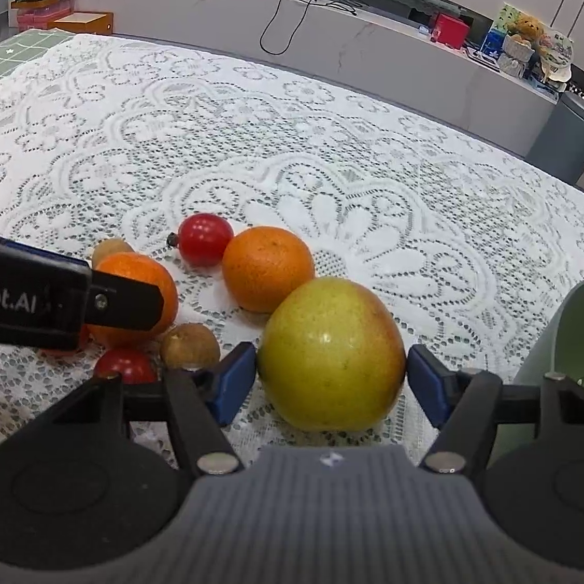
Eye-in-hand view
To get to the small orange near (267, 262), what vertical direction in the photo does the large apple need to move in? Up
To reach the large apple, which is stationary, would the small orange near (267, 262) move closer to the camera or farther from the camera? Closer
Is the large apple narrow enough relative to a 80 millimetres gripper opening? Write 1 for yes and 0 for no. 1
